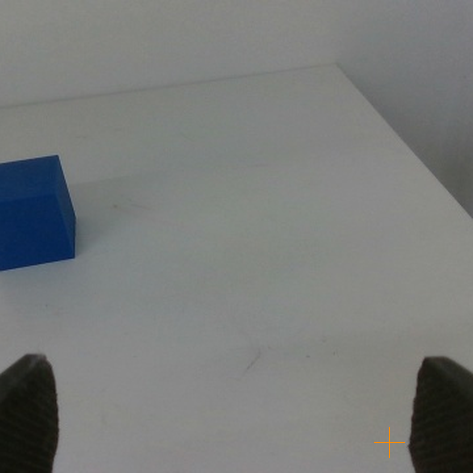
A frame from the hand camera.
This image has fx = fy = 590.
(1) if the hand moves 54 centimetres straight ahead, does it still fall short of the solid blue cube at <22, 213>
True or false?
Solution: False.
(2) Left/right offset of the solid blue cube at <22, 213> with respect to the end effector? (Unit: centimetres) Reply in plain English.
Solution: Close to 11.7 centimetres left.
